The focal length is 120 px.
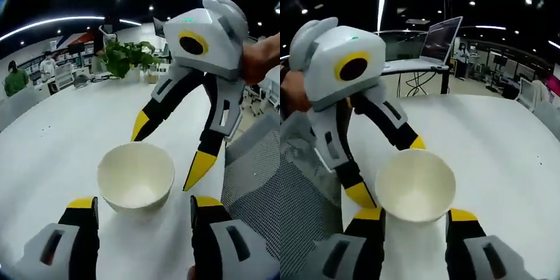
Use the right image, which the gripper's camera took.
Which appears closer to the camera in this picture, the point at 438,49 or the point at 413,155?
the point at 413,155

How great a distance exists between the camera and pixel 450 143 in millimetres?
310

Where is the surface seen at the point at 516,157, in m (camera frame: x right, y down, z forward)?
(0.293, 0.047, 0.286)

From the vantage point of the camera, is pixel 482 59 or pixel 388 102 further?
pixel 482 59

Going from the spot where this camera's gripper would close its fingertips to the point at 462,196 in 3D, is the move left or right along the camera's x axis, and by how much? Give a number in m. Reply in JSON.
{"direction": "right", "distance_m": 0.075}

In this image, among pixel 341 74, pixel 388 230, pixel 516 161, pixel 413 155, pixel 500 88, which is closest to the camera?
pixel 341 74

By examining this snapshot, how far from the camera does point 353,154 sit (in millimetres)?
265

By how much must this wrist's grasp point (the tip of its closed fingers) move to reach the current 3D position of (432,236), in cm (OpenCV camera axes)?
(1.7, 8.5, 2.4)

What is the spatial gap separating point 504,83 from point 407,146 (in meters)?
4.458

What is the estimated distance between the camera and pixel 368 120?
37.6cm

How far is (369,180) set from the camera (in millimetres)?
217

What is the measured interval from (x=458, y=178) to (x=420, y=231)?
0.129 meters

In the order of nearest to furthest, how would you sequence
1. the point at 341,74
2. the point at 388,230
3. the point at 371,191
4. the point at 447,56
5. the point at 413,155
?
the point at 341,74, the point at 413,155, the point at 388,230, the point at 371,191, the point at 447,56

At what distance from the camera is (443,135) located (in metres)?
0.333

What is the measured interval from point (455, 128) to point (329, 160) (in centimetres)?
33.6

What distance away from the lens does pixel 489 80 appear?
391.4 centimetres

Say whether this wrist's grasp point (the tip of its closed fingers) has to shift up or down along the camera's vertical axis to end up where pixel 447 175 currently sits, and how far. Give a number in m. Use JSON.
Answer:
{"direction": "up", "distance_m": 0.033}

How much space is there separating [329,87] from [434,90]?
2.769 metres

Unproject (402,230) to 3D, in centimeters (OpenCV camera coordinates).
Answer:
(-2.7, 14.1, 15.4)

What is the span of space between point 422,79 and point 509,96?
267.2 cm

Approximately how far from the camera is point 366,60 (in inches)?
2.86

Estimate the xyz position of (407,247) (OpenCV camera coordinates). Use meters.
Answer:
(-0.018, 0.162, 0.131)

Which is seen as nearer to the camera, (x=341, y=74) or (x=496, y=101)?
(x=341, y=74)

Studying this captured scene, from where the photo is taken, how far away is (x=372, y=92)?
0.121m

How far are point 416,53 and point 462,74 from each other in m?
2.420

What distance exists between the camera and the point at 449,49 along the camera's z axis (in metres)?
0.340

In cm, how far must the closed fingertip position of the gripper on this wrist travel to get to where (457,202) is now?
10.5
